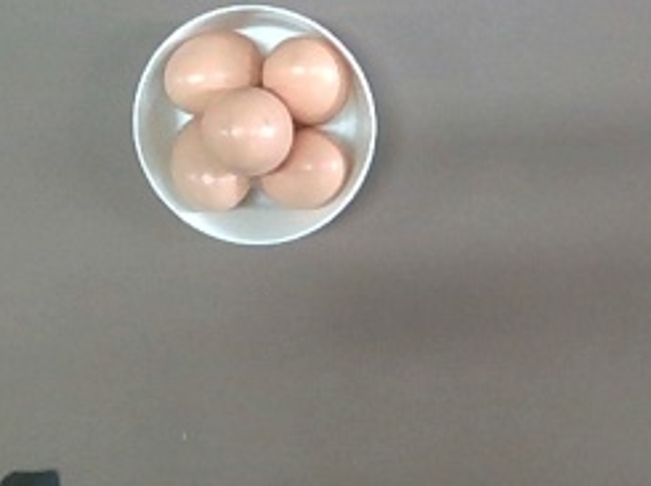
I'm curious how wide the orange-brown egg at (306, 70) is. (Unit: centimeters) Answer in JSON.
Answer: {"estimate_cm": 4.3}
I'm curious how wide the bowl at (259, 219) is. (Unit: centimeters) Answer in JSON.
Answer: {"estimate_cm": 12.0}
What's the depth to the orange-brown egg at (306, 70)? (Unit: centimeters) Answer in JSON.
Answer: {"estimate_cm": 49.6}
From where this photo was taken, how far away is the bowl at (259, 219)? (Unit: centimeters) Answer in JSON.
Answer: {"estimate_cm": 52.3}
